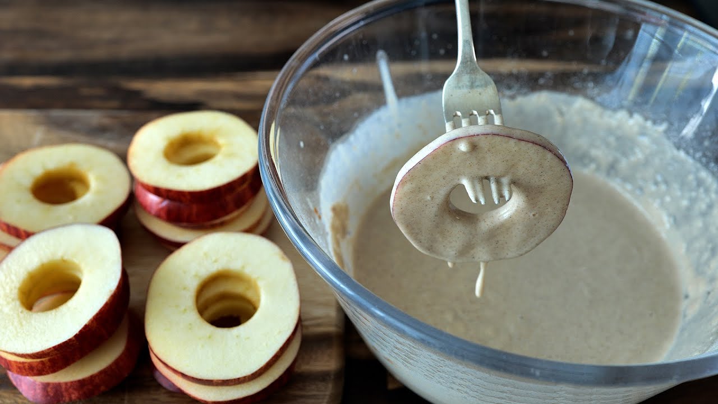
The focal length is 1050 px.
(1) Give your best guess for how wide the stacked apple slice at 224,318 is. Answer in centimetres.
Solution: Close to 7.1cm.
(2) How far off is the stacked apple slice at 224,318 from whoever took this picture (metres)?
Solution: The camera is 0.515m from the stacked apple slice at 224,318.
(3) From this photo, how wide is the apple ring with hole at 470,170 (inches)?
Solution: I'd estimate 2.9in.
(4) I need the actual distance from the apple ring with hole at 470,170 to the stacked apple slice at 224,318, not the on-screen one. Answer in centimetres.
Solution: Roughly 16.6cm in a straight line.
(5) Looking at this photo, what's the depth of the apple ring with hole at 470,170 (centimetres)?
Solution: About 41.0cm from the camera.
